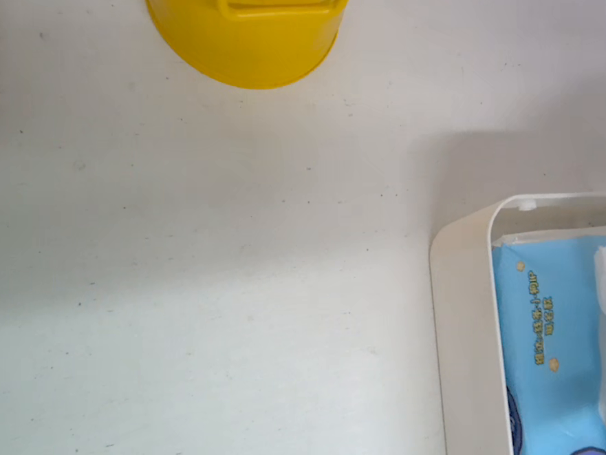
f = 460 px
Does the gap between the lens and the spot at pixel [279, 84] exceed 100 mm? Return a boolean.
True
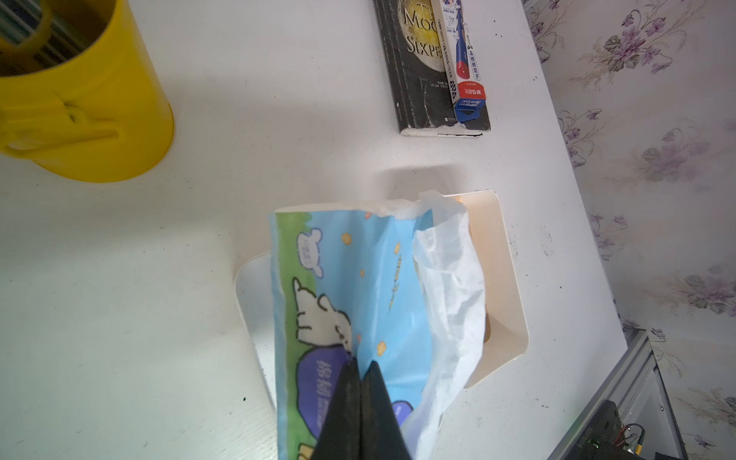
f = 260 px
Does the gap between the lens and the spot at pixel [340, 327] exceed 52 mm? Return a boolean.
True
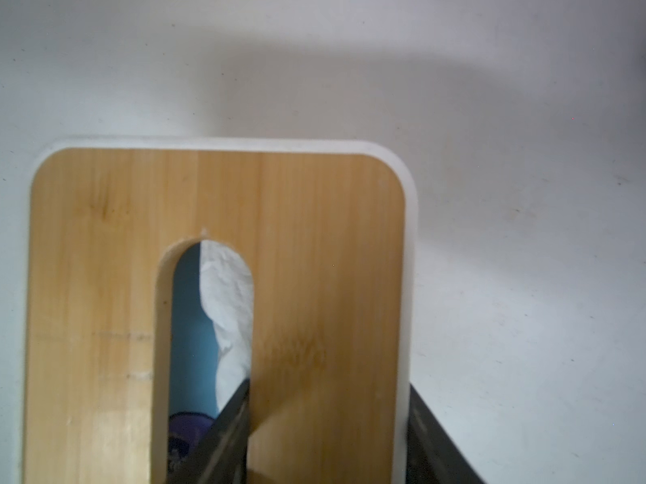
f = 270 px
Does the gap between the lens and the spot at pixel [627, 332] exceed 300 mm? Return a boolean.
False
